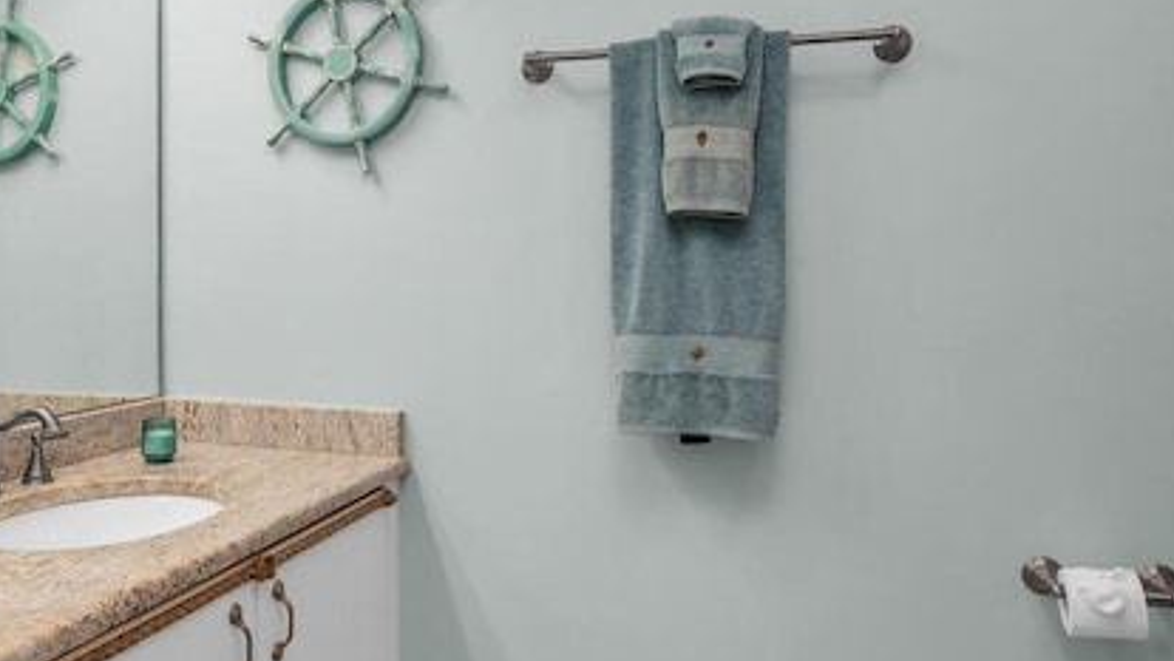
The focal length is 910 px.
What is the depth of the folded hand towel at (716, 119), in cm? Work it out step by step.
Edge pixels: (708, 18), (708, 219)
Physical size ≈ 34.6 cm
Size in pixels = 219 - 18 = 201 px
Depth = focal length × physical size / size in pixels = 910 × 34.6 / 201 = 156.6 cm
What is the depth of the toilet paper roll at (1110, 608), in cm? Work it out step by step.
Edge pixels: (1058, 605), (1149, 605)
Physical size ≈ 13.8 cm
Size in pixels = 1149 - 1058 = 91 px
Depth = focal length × physical size / size in pixels = 910 × 13.8 / 91 = 138.0 cm
